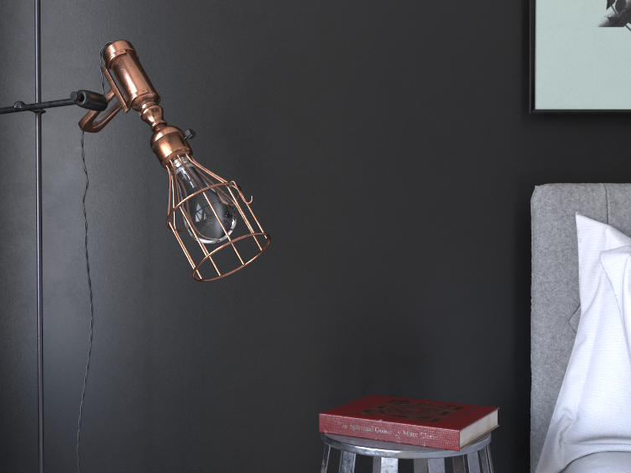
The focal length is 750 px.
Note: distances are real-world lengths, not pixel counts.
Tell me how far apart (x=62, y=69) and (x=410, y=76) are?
1.08m

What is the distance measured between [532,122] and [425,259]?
54 centimetres

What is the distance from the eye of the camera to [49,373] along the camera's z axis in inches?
92.7

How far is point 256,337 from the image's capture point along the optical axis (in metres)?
2.34

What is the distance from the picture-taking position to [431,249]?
2.33 m

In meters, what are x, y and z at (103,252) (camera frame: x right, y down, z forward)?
(-0.66, 0.05, 2.36)

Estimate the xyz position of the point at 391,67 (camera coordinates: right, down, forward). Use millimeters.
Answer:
(239, -528, 2354)

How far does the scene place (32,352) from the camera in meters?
2.36

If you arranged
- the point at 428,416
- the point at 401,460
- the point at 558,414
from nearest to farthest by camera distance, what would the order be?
the point at 428,416, the point at 558,414, the point at 401,460

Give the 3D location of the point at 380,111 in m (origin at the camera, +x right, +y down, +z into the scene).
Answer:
(0.20, -0.39, 2.35)

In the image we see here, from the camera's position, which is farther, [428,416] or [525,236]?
[525,236]

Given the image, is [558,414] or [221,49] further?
[221,49]

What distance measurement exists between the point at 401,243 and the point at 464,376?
18.2 inches

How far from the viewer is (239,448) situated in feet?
7.66

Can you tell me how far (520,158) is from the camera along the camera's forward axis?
234 cm

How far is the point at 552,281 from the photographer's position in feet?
7.11

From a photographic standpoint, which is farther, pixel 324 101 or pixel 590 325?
pixel 324 101

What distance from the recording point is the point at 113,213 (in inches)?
93.0

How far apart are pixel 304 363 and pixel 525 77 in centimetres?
113

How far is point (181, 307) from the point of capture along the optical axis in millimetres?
2351

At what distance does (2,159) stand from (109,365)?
2.38 feet

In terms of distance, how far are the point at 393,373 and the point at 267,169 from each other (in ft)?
2.47

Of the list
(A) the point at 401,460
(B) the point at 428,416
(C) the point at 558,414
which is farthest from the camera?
(A) the point at 401,460
